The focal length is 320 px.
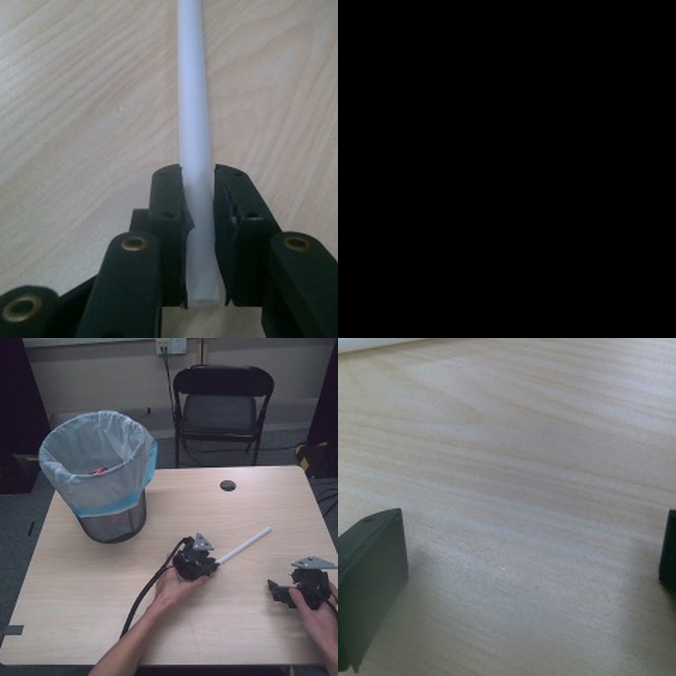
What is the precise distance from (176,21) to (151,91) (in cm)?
4.9

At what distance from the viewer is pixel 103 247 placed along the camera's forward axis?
105 mm

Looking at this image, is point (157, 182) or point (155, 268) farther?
point (157, 182)

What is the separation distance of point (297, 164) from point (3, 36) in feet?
0.471

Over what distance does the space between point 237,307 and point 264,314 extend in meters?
0.011

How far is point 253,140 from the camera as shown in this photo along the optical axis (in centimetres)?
13.0

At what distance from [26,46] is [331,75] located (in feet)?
0.469

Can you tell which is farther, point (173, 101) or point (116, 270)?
point (173, 101)

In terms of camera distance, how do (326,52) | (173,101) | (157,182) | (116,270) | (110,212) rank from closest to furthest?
(116,270)
(157,182)
(110,212)
(173,101)
(326,52)

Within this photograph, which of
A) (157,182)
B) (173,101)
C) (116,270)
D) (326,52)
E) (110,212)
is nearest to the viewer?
(116,270)

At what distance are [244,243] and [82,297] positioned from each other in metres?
0.037

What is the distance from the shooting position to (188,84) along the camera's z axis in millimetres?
139

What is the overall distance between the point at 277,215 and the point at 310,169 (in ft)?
0.083

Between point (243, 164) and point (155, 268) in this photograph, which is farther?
point (243, 164)

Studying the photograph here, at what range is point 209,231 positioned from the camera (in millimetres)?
92

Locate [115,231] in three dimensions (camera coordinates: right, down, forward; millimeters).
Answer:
(-18, 21, 108)

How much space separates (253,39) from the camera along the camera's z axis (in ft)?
0.529

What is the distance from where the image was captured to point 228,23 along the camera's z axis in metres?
0.166

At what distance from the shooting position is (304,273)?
61 mm

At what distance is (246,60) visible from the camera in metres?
0.153

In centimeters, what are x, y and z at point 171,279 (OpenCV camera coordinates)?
(0.1, 2.6, 7.6)

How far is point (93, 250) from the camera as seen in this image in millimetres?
104

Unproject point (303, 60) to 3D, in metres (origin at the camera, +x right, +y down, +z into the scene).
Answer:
(0.065, -0.052, 0.156)
